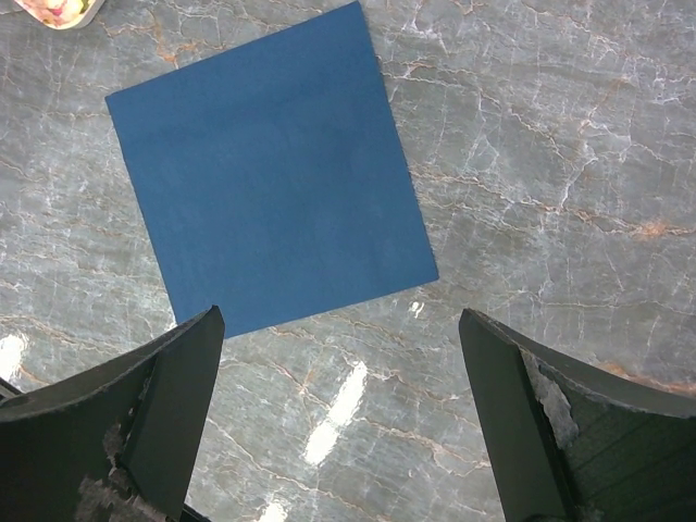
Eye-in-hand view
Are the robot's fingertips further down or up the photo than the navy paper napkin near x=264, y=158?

The robot's fingertips are further down in the photo.

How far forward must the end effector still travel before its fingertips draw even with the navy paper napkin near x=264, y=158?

It's 177 millimeters.

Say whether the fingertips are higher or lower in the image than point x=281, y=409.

The fingertips are higher in the image.

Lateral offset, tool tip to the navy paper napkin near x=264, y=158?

It's 56 millimeters to the left.

